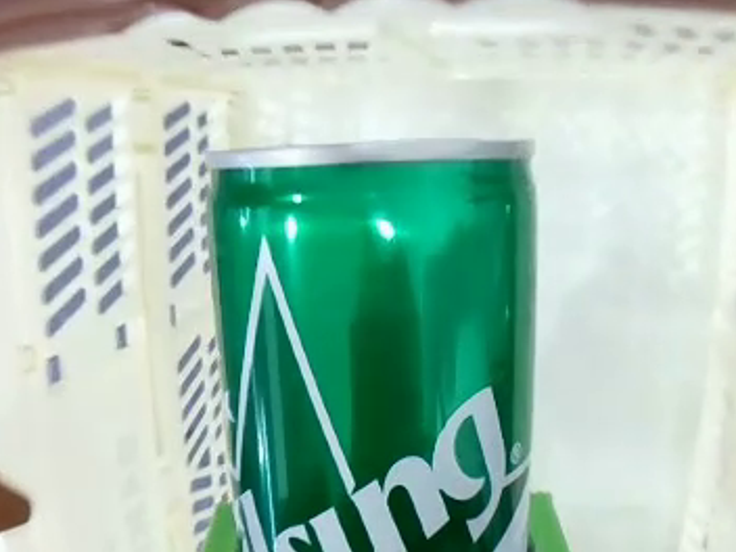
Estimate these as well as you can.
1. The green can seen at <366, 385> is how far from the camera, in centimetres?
10.0
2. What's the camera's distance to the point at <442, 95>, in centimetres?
34.3
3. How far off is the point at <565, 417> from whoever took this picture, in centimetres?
35.5
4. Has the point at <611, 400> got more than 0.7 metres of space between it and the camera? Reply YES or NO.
NO
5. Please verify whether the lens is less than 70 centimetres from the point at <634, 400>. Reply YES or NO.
YES
